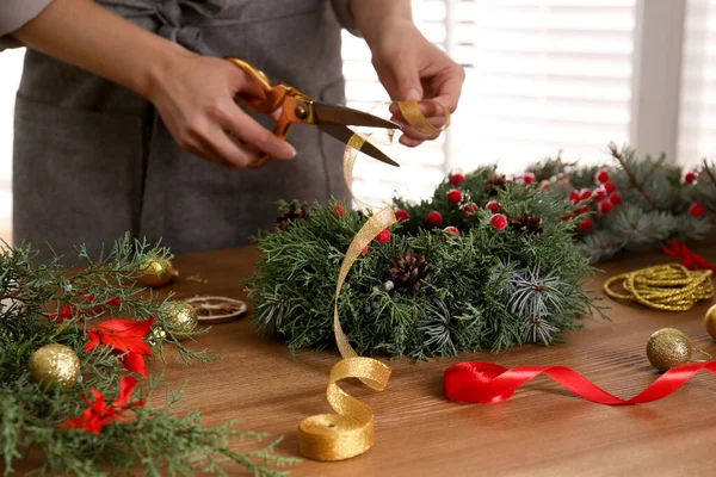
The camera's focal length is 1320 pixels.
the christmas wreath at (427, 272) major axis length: 0.34 metres.
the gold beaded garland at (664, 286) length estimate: 0.12 metres.
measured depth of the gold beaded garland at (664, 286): 1.53 metres.
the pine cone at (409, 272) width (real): 0.04 metres.
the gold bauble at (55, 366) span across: 0.04 metres.
